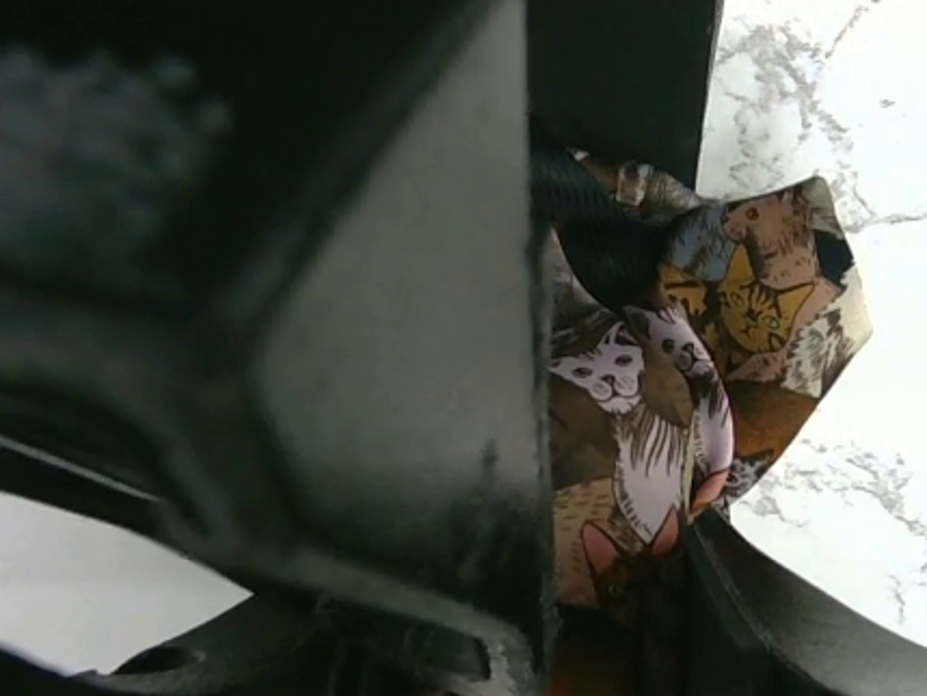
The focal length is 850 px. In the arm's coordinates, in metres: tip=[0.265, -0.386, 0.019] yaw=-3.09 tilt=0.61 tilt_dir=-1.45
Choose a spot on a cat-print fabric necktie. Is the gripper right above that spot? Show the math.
Cat-print fabric necktie: at (683, 387)
Going straight down, the gripper lands at: (549, 473)
Error right in the picture ~ 0.020 m
Error up in the picture ~ 0.028 m
Picture right, in the arm's axes = (cos(yaw), sin(yaw)) = (cos(-3.09), sin(-3.09)) = (-0.999, -0.052)
Picture up, in the arm's axes = (-sin(yaw), cos(yaw)) = (0.052, -0.999)
Move = error right * picture right + error up * picture up = 0.020 * (-0.999, -0.052) + 0.028 * (0.052, -0.999) = (-0.019, -0.029) m
Goal = tip + move = (0.265, -0.386) + (-0.019, -0.029) = (0.246, -0.415) m
Distance to move = sqrt((-0.019)**2 + (-0.029)**2) = 0.035 m
Lined up (within 0.02 m)? 0.035 >= 0.02, so no
